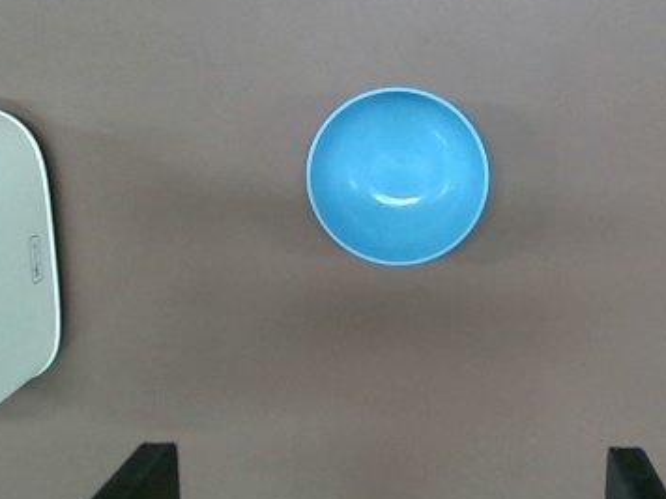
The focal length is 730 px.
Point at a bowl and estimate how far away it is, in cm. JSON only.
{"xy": [395, 161], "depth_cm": 57.8}
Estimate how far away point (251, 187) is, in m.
0.595
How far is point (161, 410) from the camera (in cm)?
63.5
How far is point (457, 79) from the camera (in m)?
0.577
